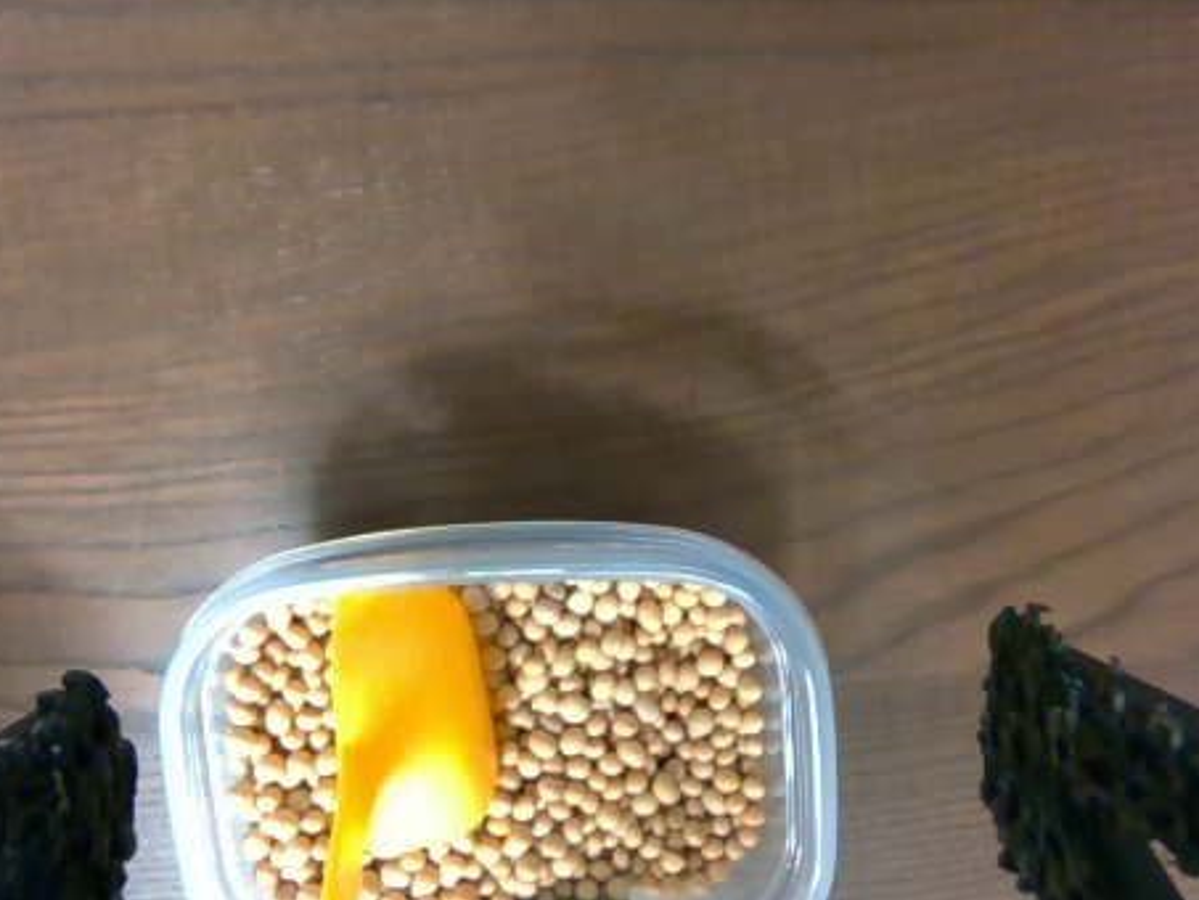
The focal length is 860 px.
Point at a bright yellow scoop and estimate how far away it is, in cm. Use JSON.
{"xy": [411, 708], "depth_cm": 19.5}
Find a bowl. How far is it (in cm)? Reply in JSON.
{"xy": [440, 557], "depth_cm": 20.1}
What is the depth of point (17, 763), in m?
0.078
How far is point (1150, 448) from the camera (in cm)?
25.9
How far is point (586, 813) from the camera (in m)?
0.226
